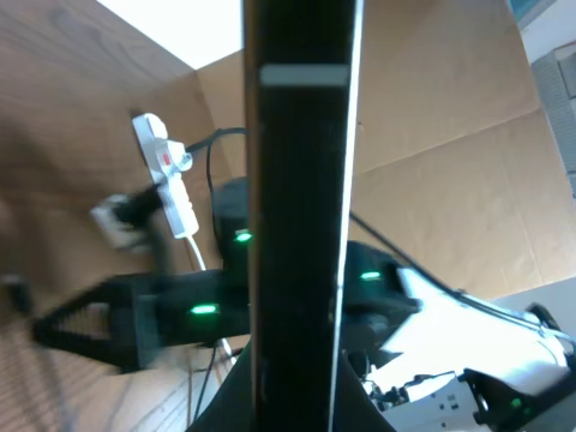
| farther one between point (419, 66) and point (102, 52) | point (419, 66) |
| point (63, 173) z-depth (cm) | 43.5 |
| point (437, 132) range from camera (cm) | 93.4 |
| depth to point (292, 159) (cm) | 4.6 |
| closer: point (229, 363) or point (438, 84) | point (229, 363) |
